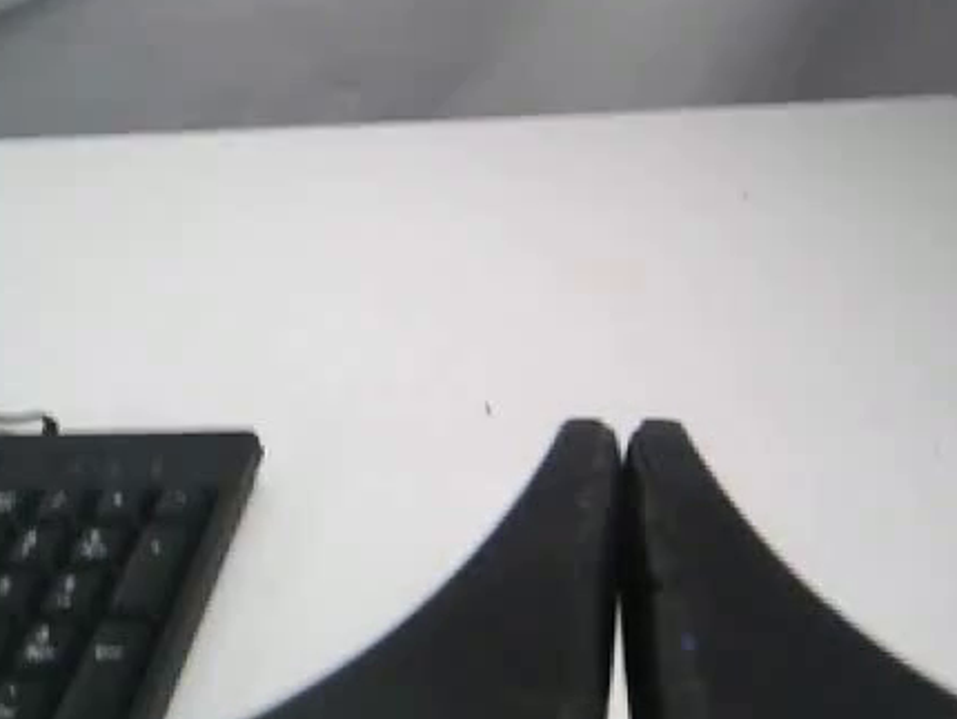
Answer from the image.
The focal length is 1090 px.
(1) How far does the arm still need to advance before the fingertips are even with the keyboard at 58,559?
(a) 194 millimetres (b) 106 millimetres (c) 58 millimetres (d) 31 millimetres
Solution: (a) 194 millimetres
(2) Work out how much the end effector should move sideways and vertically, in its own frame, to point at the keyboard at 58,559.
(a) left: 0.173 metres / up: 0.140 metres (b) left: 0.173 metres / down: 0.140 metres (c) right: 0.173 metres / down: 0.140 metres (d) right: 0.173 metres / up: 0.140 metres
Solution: (b) left: 0.173 metres / down: 0.140 metres
